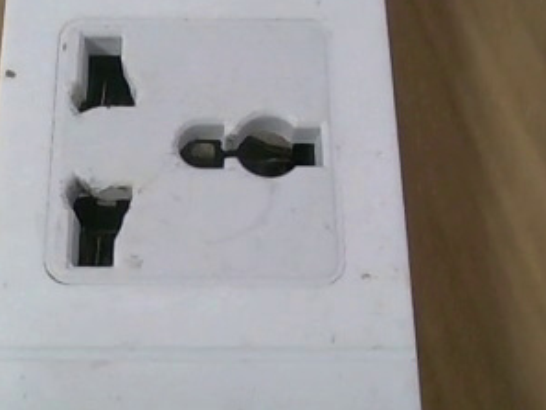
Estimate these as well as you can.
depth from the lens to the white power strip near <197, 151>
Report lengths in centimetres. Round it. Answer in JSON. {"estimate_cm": 9}
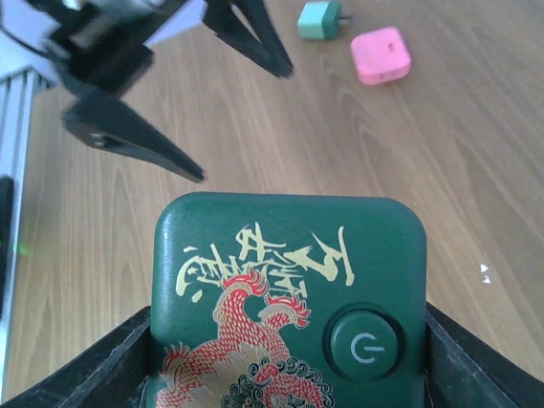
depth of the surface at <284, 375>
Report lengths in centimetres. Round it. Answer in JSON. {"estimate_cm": 7}
